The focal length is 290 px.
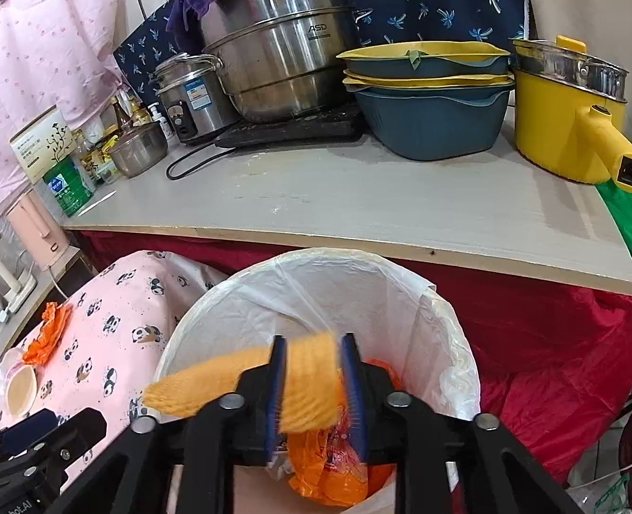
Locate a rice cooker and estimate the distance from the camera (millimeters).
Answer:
[192,96], 590 millimeters

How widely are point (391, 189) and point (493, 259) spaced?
5.53 inches

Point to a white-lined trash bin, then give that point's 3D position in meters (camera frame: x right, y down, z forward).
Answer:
[448, 334], at (0.089, 0.051, 0.179)

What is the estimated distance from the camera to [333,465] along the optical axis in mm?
233

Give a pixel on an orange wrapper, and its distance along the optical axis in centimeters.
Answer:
(334, 471), 23.0 centimeters

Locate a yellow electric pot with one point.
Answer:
(566, 125)

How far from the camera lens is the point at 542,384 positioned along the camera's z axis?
413 millimetres

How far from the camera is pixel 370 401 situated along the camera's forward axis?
7.5 cm

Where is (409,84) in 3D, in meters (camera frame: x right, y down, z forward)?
(0.097, -0.180, 0.256)

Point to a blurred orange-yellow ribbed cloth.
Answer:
[306,386]

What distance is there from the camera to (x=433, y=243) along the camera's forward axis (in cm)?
23.1

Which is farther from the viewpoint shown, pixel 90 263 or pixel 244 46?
pixel 90 263

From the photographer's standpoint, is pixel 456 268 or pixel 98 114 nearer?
pixel 456 268

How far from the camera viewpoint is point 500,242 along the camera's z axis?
21.3 centimetres

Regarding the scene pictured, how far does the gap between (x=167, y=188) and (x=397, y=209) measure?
0.447 metres

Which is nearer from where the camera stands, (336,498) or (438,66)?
(336,498)

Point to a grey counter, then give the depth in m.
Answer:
(358, 206), 0.296 m

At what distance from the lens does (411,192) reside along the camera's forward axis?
0.294 m

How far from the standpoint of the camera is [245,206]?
0.355m

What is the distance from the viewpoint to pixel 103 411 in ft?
0.679

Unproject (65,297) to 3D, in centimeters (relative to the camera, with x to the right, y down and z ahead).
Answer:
(-66.5, 9.6, 56.2)

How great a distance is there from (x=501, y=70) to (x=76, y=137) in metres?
1.169

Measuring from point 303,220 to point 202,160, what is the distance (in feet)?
1.294
